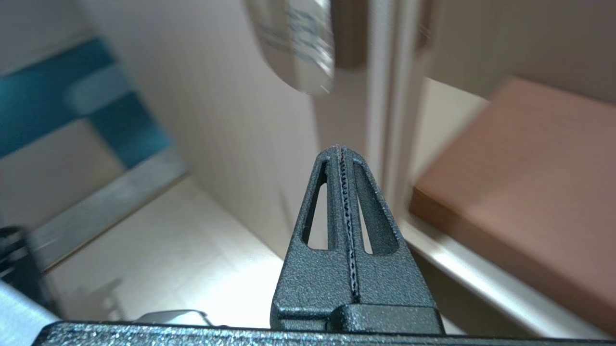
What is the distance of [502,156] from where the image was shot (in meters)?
0.59

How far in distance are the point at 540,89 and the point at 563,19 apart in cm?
14.2

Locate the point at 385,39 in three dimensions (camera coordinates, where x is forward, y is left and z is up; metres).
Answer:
(0.236, -0.058, 0.103)

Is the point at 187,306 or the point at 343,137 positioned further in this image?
the point at 187,306

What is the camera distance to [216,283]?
3.489ft

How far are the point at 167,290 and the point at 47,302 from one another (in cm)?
58.5

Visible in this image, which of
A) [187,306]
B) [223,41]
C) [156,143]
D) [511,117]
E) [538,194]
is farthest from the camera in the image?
[156,143]

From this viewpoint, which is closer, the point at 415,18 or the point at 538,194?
the point at 415,18

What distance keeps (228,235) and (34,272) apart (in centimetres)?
65.4

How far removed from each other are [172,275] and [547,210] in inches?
43.60

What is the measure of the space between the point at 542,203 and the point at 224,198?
93.3cm

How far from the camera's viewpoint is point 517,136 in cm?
61.7

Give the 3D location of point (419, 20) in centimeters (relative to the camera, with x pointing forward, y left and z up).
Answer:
(23.3, -8.3, 11.6)

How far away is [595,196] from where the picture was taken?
0.52 meters

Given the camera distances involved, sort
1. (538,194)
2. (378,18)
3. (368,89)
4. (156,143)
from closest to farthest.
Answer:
(378,18)
(368,89)
(538,194)
(156,143)

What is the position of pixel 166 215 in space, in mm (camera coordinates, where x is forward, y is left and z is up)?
(1282, 594, -171)

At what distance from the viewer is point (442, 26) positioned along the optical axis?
791mm

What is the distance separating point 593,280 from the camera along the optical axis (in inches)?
17.30

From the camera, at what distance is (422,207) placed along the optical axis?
0.60m

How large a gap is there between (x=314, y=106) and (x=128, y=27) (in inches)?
20.91

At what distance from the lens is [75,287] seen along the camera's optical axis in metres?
1.12

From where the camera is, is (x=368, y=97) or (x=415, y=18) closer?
(x=415, y=18)

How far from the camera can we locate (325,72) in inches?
8.92
